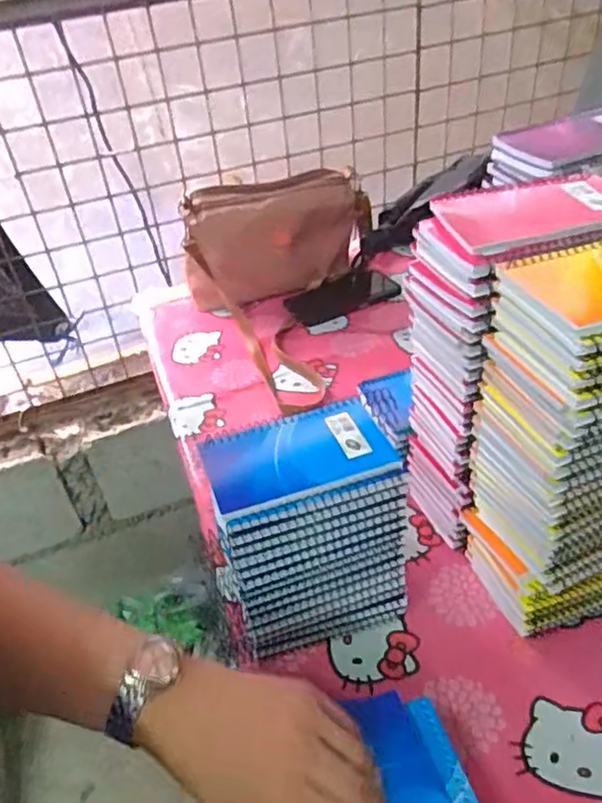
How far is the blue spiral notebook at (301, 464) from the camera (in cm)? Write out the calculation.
Edges: (209, 487), (387, 437)
True size ~ 13.7 cm
Apparent size = sqrt((387 - 209)**2 + (487 - 437)**2) = 185 px
Focal length ~ 640 px
Distance from the camera = focal length * true size / apparent size = 640 * 13.7 / 185 = 47.4 cm
